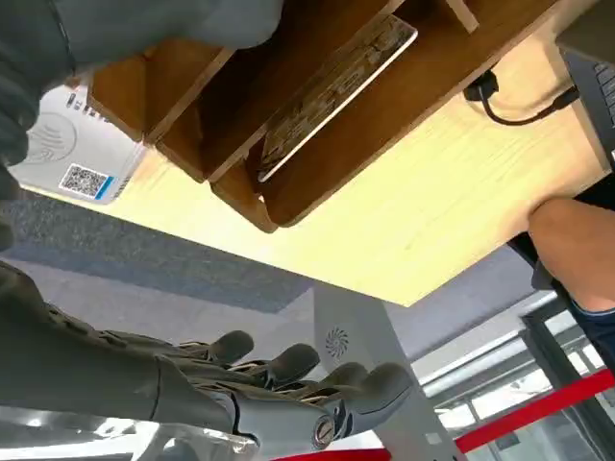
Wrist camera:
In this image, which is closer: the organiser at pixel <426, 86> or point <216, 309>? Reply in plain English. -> I'd say the organiser at pixel <426, 86>.
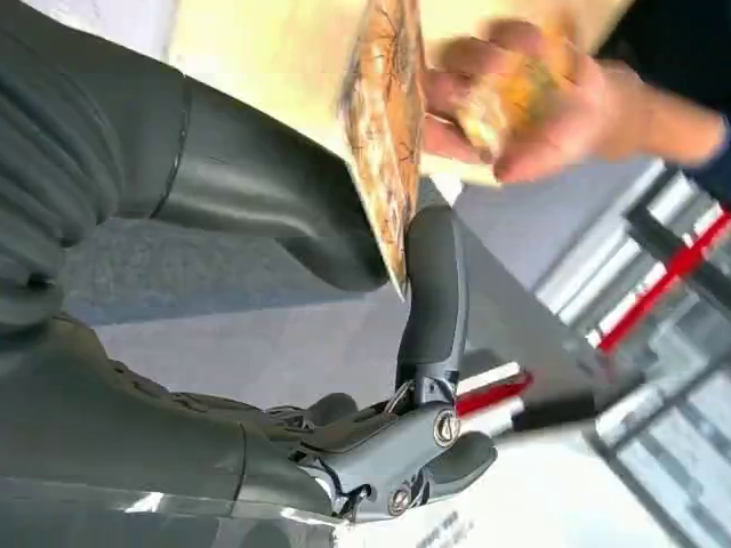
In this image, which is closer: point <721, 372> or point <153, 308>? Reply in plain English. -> I'd say point <153, 308>.
